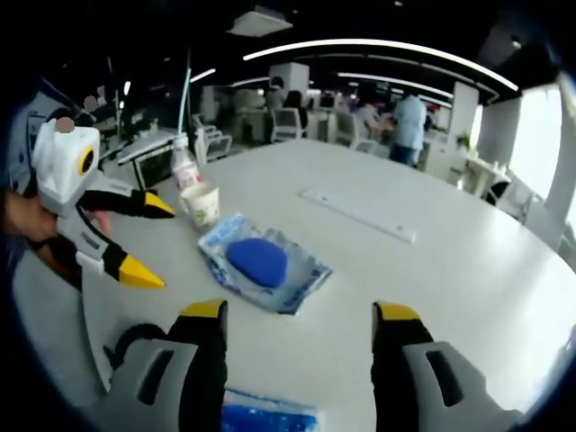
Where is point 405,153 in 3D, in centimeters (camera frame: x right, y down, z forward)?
(144.6, -87.3, 214.3)

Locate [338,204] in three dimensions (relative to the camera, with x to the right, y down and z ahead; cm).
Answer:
(10.1, -3.4, 45.2)

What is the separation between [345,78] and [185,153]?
3783 mm

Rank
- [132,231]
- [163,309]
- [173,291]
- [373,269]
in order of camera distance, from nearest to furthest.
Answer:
[163,309]
[173,291]
[373,269]
[132,231]

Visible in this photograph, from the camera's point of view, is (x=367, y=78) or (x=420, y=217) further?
(x=367, y=78)

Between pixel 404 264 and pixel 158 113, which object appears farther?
pixel 158 113

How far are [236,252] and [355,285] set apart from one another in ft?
0.63

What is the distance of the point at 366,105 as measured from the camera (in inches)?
84.97

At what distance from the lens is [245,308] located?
227 mm

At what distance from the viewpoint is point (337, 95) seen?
290.1cm

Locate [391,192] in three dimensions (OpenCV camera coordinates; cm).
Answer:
(28.9, -8.2, 53.2)

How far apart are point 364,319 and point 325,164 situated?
1.931ft

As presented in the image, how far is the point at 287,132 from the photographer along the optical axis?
8.504 feet

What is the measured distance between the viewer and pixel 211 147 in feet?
6.64

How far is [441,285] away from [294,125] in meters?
2.67

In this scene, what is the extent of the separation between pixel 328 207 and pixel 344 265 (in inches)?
6.96

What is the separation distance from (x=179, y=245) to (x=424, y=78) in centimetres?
594.8

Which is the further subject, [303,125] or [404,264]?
[303,125]

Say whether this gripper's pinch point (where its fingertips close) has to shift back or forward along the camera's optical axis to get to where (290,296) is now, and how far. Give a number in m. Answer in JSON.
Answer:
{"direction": "forward", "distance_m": 0.105}

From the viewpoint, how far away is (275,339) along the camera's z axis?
19.4 centimetres

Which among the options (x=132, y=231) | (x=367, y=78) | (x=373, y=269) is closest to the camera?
(x=373, y=269)

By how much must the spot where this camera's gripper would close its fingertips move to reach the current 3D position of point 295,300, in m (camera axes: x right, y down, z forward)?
(-0.013, 0.045, 0.094)

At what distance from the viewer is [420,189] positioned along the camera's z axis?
0.57 m

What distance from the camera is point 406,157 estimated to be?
2.17 meters

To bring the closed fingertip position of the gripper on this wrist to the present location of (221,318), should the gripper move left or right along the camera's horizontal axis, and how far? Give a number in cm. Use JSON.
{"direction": "left", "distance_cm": 5.0}

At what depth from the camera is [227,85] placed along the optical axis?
366.8 centimetres

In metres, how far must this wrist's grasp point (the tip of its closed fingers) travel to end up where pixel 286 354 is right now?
0.12
